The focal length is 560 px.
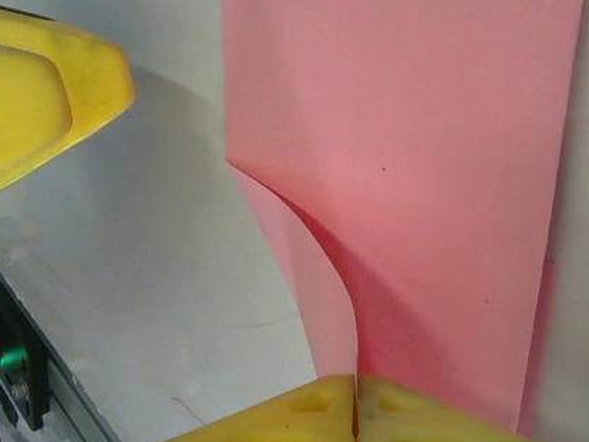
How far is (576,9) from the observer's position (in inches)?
3.20

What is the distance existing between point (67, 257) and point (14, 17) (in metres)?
0.16

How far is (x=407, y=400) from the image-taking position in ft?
0.26

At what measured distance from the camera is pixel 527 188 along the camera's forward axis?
94mm

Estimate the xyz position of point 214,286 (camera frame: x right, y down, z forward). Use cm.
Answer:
(-2.5, 2.1, 18.3)

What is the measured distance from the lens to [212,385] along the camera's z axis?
0.20 m

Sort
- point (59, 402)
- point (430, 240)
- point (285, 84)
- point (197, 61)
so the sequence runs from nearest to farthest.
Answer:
point (430, 240)
point (285, 84)
point (197, 61)
point (59, 402)

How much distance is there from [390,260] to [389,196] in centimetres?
1.5

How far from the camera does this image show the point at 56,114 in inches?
4.28

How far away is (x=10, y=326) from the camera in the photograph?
0.38 m

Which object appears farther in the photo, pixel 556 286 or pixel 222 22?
pixel 222 22

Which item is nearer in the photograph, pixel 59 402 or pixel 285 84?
pixel 285 84

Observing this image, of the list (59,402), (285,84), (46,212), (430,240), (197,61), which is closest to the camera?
(430,240)

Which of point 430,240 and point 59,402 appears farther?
point 59,402

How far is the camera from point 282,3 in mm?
131

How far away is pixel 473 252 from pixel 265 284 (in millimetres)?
71

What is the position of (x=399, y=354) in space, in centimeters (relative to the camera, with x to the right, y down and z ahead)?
(2.4, 3.0, 12.7)

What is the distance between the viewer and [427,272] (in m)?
0.12

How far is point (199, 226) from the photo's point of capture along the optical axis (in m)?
0.18

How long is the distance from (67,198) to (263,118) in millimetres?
157

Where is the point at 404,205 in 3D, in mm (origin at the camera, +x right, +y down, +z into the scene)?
(23, -3, 116)

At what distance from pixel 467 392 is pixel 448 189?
1.69 inches

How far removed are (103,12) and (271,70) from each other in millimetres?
94
